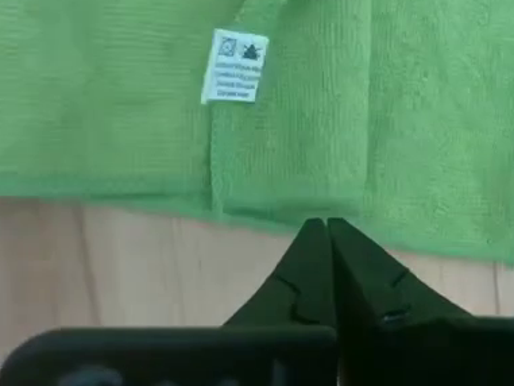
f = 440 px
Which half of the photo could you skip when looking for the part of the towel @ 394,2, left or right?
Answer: Left.
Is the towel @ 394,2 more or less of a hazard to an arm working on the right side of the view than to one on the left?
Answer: More.
